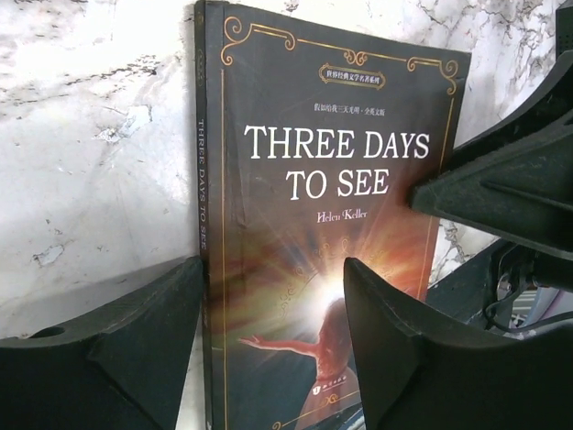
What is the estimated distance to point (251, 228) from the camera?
15.4 centimetres

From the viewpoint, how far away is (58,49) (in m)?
0.110

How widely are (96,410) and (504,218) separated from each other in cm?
19.6

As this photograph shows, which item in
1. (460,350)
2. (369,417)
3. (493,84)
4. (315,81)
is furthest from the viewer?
(493,84)

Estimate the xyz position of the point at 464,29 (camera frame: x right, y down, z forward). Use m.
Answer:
(0.122, -0.127, 0.245)

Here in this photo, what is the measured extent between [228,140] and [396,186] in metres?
0.104

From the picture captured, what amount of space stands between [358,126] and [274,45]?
56 mm

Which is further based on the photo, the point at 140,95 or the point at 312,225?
the point at 312,225

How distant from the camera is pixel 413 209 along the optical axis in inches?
7.85

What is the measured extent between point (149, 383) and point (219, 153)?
83mm

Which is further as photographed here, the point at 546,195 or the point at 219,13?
the point at 546,195

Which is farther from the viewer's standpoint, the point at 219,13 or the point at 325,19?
the point at 325,19

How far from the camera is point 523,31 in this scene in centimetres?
29.9

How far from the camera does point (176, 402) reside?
113 millimetres

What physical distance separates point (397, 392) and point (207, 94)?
113mm

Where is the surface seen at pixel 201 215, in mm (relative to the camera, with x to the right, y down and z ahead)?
(-34, 0, 145)

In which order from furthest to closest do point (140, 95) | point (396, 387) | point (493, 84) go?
point (493, 84)
point (140, 95)
point (396, 387)

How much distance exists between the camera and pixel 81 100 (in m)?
0.116

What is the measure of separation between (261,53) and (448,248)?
22.4 cm

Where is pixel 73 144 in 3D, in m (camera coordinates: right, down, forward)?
(-0.069, -0.023, 0.117)

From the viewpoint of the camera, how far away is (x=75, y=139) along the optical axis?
0.384 feet

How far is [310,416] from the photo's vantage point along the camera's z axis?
20.4cm

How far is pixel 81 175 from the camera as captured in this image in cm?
12.0
